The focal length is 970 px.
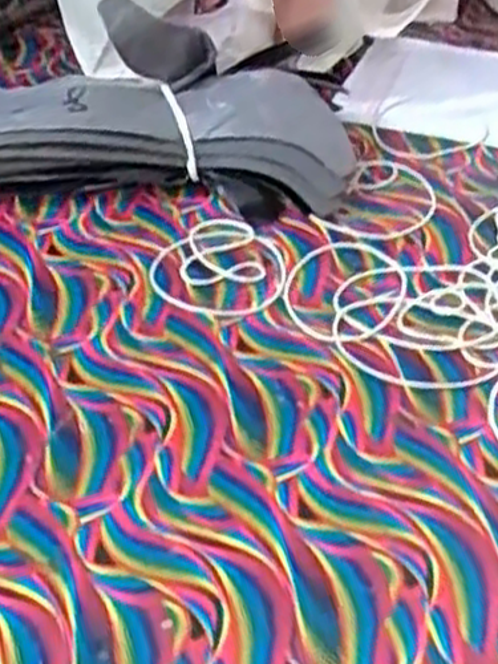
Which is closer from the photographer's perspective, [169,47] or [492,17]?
[169,47]

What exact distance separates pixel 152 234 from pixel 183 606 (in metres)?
0.243

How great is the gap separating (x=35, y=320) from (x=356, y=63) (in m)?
0.350

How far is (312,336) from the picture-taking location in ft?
1.574

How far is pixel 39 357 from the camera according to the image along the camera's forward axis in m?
0.465

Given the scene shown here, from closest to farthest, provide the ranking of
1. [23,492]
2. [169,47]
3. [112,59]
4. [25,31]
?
[23,492] → [169,47] → [112,59] → [25,31]

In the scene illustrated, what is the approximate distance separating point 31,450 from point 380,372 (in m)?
0.163

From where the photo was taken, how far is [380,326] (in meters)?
0.481

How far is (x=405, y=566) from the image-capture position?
37.5 centimetres

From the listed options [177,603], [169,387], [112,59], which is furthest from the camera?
[112,59]

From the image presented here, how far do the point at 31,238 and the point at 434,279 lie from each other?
225 mm

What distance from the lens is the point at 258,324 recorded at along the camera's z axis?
19.14 inches

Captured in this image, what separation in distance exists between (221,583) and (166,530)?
1.30 inches

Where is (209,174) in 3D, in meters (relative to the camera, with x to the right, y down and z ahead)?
(-0.024, -0.093, 0.568)

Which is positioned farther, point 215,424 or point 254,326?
point 254,326

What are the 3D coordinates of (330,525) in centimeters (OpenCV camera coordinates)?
(3.2, 7.7, 39.2)

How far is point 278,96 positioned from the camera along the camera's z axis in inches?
22.17

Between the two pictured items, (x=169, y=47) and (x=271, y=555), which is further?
(x=169, y=47)

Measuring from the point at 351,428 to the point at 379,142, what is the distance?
0.260 metres

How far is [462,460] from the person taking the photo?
0.420m

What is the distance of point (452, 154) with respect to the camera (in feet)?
2.016

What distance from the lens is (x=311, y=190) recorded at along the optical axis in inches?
21.99

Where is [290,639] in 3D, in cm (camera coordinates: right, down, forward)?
(1.5, 10.9, 35.4)
